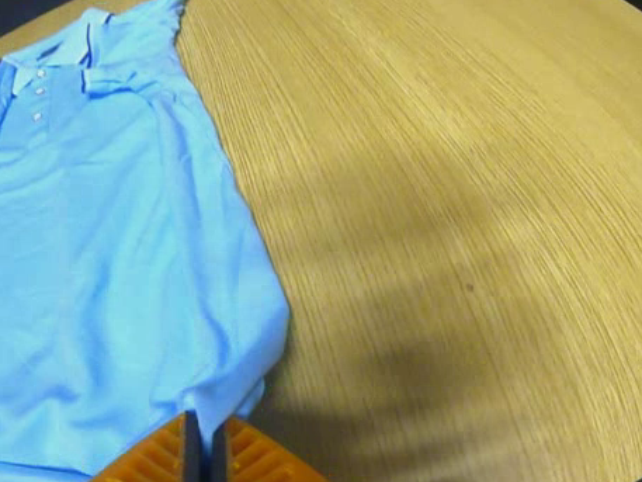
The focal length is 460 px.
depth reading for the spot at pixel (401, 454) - 6.6 inches
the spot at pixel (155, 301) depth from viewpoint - 8.4 inches
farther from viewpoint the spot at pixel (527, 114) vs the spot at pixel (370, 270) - the spot at pixel (527, 114)
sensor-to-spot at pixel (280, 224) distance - 9.2 inches
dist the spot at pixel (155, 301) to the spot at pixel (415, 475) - 6.1 inches
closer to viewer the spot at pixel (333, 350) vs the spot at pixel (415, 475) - the spot at pixel (415, 475)
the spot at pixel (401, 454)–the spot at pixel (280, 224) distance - 5.5 inches
